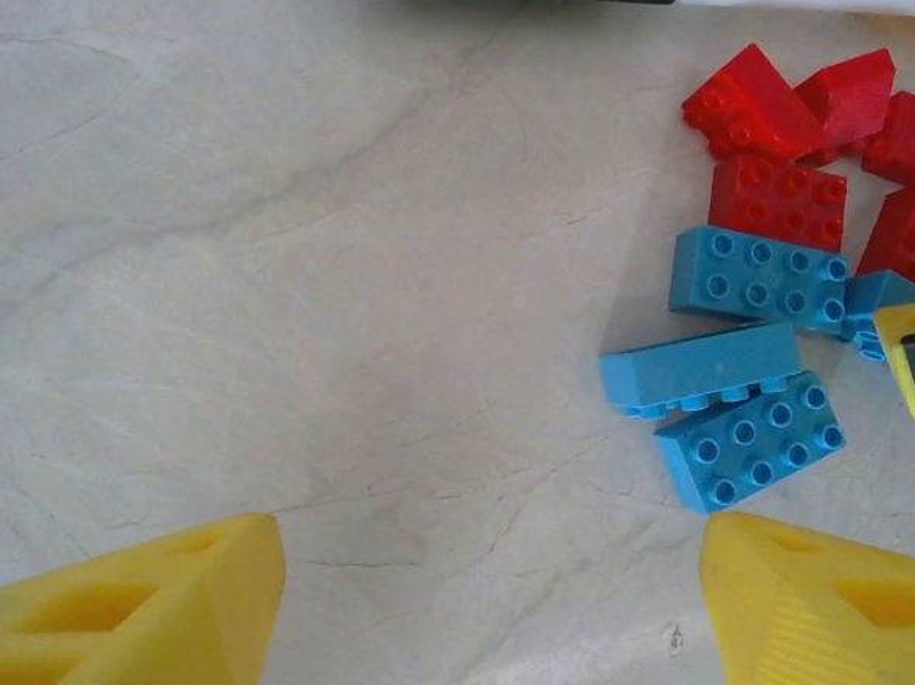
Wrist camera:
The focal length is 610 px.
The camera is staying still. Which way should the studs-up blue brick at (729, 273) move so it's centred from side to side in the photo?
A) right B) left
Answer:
B
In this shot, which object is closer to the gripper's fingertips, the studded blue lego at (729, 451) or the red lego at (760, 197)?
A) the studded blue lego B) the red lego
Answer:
A
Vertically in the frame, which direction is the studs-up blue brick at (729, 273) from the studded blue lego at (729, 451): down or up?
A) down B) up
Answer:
B
